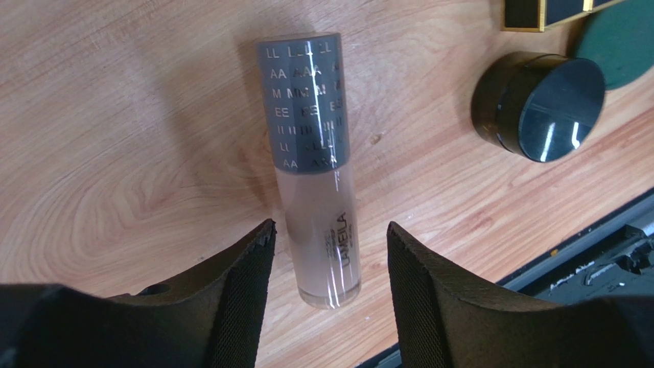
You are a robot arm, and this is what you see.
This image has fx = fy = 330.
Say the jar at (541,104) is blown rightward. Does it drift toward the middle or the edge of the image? the edge
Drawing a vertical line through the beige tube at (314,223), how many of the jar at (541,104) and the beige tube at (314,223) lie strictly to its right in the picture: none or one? one
